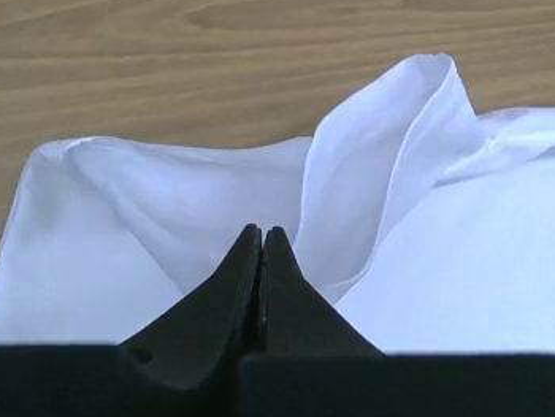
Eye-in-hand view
### What's the camera depth reading for the spot at 248,262?
A) 178 mm
B) 268 mm
C) 118 mm
D) 79 mm
C

### Which of the spot at 21,219 and the spot at 479,8 is the camera farther from?
A) the spot at 479,8
B) the spot at 21,219
A

### Determine whether the spot at 316,191 is located at a distance greater than 600 mm from the camera.
A) No
B) Yes
A

### I'd like the distance from the camera to the spot at 409,76.
A) 291 mm
B) 148 mm
A

